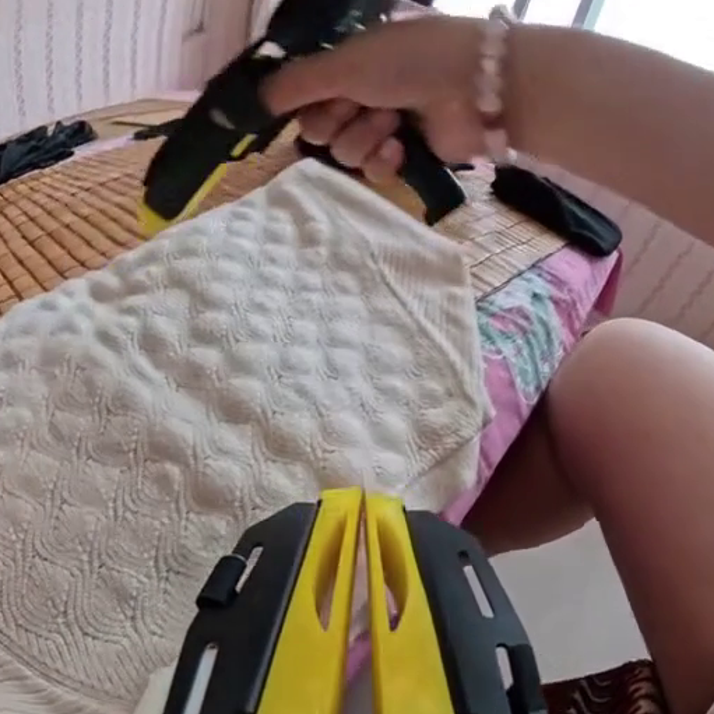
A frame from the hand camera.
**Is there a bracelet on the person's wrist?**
Yes, a beaded one.

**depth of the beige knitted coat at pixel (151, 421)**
Around 9.4 inches.

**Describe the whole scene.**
A cream knitted garment is spread over a bed with a woven brown mat and pink floral fabric. A person beside it holds a black and yellow gripper, and another gripper's yellow jaws point in from the bottom of the view. Patterned pale walls and a bright window are in the background.

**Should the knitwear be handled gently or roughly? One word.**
Gently

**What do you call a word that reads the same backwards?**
A palindrome.

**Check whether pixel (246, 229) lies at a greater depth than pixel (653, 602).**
Yep.

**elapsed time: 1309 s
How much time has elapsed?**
1309 s

